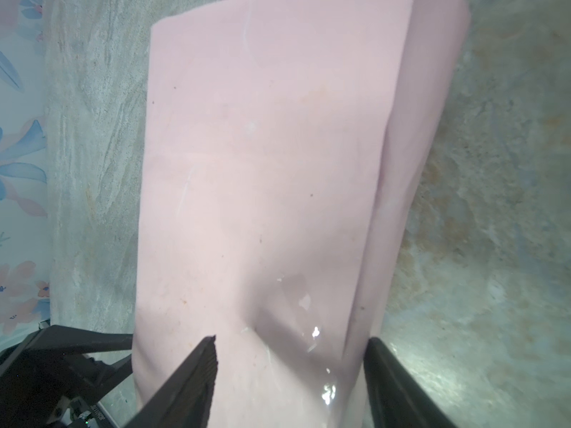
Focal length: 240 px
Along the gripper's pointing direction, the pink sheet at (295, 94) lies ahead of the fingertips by 39 mm.
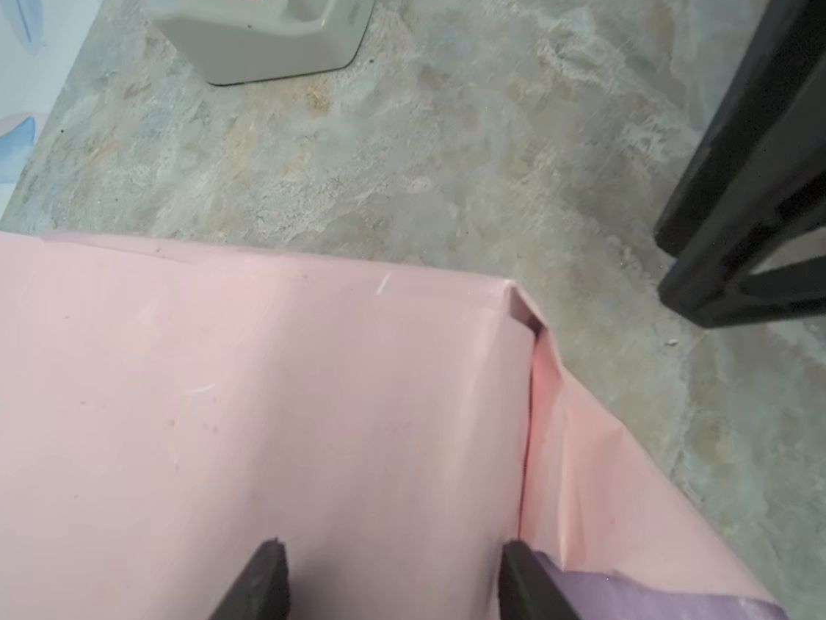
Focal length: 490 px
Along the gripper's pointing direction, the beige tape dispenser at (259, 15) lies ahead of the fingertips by 213 mm.
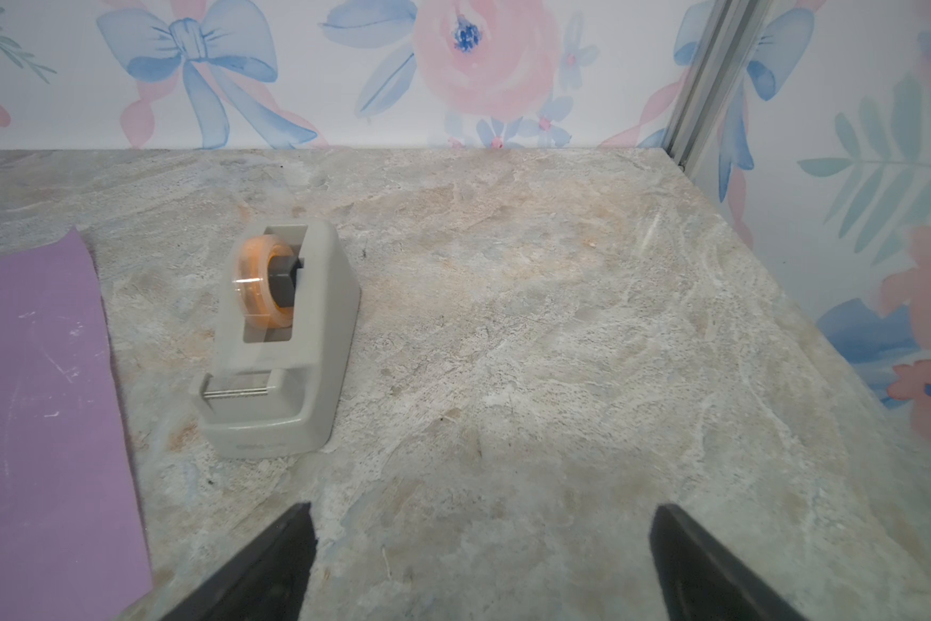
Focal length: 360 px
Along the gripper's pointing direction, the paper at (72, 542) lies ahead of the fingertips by 34 mm.
